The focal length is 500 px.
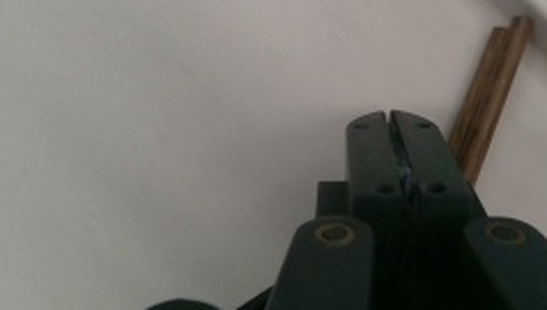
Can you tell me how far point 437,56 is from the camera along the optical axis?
0.10 m

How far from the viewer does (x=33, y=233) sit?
0.13m

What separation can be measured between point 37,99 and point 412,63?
9.0cm

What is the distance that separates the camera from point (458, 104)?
105mm

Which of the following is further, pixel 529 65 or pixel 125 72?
pixel 125 72

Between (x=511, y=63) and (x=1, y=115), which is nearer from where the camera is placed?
(x=511, y=63)

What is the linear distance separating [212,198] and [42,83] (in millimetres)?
51

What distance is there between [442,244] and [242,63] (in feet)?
0.21

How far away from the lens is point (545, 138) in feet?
0.33

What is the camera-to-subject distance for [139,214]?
0.404 ft

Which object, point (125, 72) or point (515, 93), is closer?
point (515, 93)

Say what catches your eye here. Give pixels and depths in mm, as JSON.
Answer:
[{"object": "chopsticks", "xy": [490, 88], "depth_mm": 102}]

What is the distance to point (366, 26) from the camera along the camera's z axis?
0.11m

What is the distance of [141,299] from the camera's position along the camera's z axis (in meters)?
0.12

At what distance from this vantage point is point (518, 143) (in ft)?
0.33

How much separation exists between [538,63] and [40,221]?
0.12 m

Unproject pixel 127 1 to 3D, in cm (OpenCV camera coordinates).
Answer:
(-3.4, -3.7, 12.3)

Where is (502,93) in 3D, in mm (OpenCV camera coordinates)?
(49, -13, 100)
